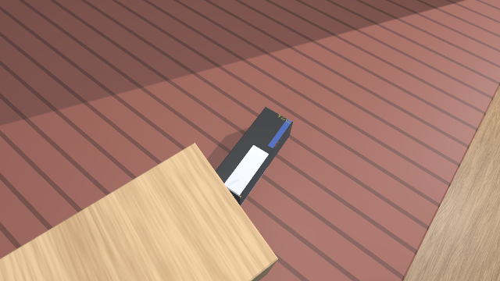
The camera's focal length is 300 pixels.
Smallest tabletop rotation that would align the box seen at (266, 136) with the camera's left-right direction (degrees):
56°
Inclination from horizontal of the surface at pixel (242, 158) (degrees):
0°
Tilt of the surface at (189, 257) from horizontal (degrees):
0°
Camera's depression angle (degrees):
62°
